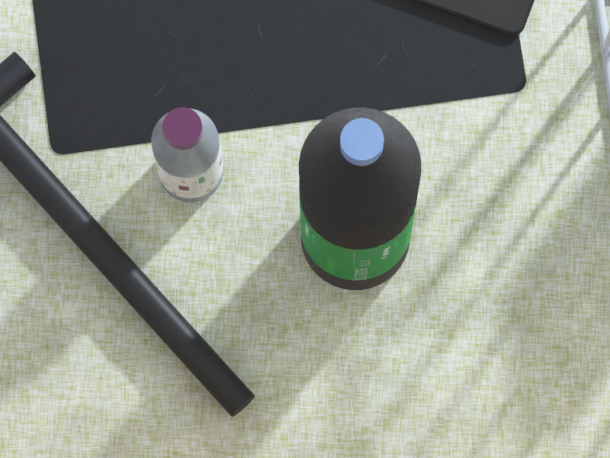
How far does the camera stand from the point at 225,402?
2021mm

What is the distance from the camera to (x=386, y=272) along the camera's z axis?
203.2cm

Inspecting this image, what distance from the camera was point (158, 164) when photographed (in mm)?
1997

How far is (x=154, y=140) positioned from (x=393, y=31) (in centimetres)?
24.5

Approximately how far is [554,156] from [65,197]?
39.6 cm

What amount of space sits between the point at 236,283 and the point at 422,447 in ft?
0.650

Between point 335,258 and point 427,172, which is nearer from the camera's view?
point 335,258

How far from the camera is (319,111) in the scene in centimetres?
209.3

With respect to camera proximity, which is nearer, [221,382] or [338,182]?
[338,182]

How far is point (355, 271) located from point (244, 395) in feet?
0.440

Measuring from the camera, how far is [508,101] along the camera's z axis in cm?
209.5

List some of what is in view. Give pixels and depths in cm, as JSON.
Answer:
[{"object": "bottle", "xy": [187, 154], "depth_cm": 196.5}]

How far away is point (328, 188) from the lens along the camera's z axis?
181.7cm

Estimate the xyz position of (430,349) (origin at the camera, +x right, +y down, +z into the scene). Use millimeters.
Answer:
(100, 96, 2051)

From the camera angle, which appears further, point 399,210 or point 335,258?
point 335,258

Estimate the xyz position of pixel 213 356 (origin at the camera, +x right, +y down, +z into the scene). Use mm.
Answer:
(-72, 101, 2027)

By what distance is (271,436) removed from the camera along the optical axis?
2037mm

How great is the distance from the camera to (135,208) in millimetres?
2077
